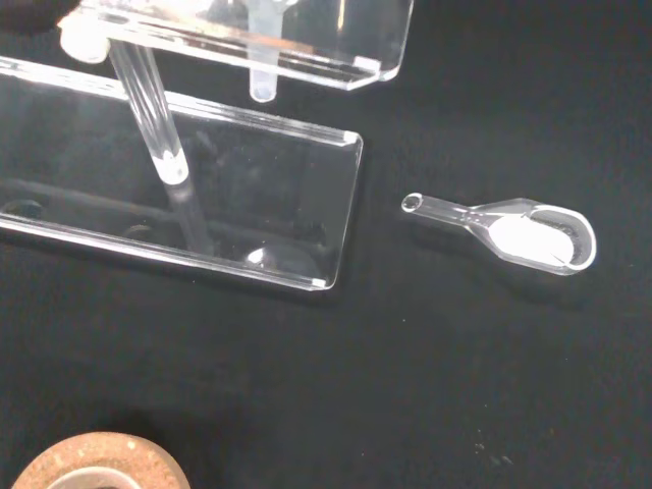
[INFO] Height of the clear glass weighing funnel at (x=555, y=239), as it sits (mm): 23
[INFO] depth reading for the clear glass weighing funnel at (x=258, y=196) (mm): 344
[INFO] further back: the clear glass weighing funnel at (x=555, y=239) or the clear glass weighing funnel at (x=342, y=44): clear glass weighing funnel at (x=555, y=239)
